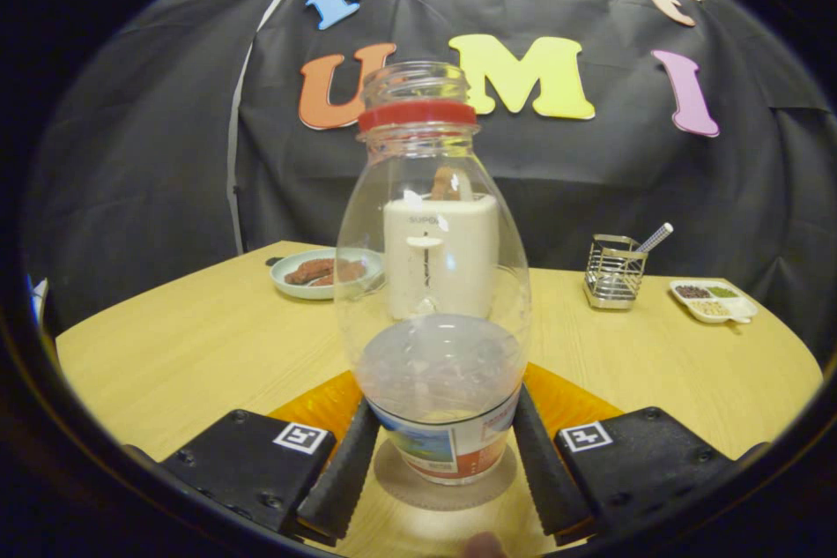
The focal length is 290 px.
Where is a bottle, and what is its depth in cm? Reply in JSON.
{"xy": [433, 299], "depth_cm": 7.5}
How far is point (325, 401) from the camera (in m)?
0.09
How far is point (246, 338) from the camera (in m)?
0.28
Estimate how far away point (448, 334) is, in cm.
7.6
